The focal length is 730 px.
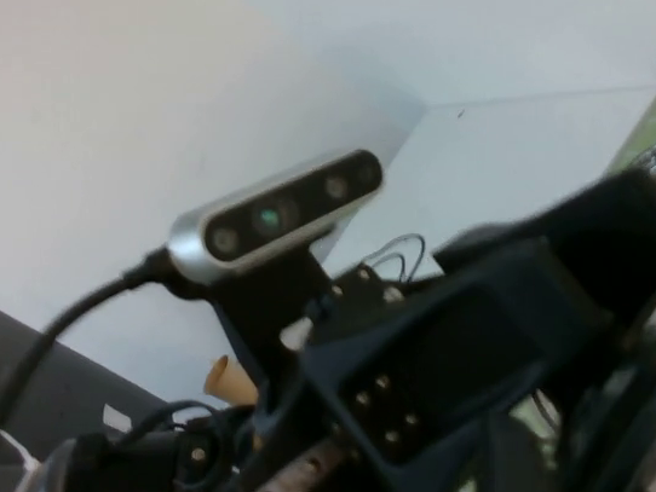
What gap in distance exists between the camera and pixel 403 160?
1.24 meters

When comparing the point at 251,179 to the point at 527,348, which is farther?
the point at 251,179

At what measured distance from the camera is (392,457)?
171 millimetres

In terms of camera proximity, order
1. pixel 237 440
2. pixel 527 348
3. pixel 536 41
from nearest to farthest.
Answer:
pixel 527 348, pixel 237 440, pixel 536 41

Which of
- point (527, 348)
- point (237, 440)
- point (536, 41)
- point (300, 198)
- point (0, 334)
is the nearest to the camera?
point (527, 348)

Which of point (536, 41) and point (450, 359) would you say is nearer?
point (450, 359)

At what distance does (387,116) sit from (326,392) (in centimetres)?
115.8

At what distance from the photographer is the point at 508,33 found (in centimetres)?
84.7

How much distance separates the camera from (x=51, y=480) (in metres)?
0.32

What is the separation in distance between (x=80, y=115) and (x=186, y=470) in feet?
3.04

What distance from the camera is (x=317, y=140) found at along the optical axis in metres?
1.27

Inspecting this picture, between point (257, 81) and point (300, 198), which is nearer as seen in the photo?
point (300, 198)

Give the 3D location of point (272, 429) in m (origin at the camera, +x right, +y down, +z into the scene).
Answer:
(-0.014, 0.048, 0.190)

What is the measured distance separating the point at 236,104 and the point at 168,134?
4.77 inches

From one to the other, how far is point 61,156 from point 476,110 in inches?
24.92

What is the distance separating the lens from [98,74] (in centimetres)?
113.7

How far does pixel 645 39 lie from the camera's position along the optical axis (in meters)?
0.71

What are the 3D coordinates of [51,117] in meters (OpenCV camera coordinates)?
(-0.414, -0.192, 1.124)

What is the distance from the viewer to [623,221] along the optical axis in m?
0.17

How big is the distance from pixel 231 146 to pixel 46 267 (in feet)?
1.14

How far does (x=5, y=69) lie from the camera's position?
43.08 inches

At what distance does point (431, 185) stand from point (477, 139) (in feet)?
0.31

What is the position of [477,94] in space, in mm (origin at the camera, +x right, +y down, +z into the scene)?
(213, -215, 1054)
